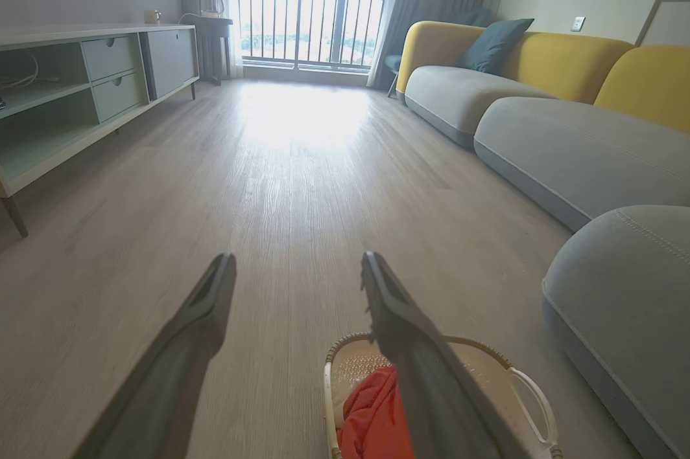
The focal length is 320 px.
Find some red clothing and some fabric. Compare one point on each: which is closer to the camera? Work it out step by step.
Red clothing: at (375, 441), depth ≈ 43.5 cm
Fabric: at (634, 282), depth ≈ 49.3 cm
Depths: 43.5 < 49.3
Closer to the camera: red clothing
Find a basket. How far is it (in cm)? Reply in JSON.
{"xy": [513, 392], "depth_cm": 45.7}
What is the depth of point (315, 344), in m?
0.677
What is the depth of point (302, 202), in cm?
118.7
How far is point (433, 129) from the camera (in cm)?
217.7
